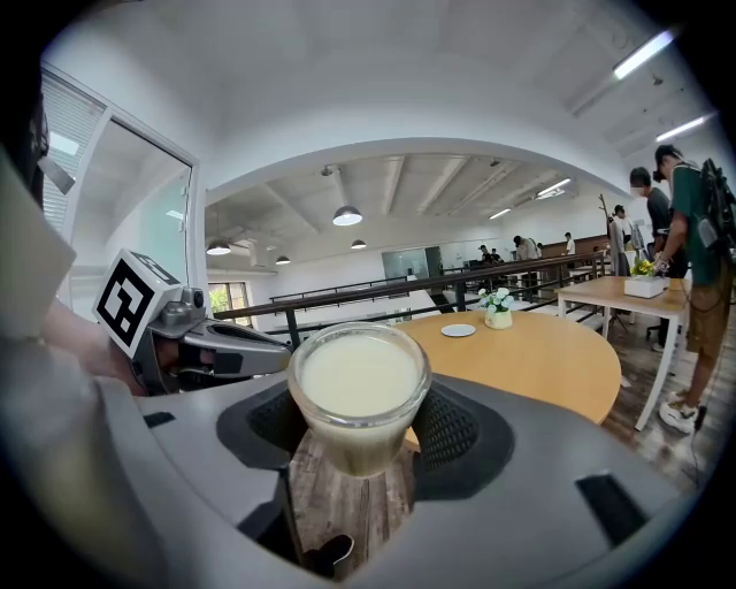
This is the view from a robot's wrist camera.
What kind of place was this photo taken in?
It was taken indoors, in a bright, open upper-level space with a railing and white walls.
What's the distance from my viewpoint to the full cup at pixel <359, 387>, in feet?
0.2
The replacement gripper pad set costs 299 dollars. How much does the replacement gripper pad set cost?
It costs 299 dollars.
What distance separates point <362, 196> from the camera, in feet?
16.2
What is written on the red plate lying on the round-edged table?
The plate on that table is white, not red, and no writing can be seen on it.
Can you tell how far point <527, 270> is from the camera, in feet?
4.0
I'd like to know which is nearer the camera: point <337, 247> or point <441, 182>.
point <441, 182>
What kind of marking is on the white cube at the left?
It has a black-and-white square marker pattern, like a fiducial tag.
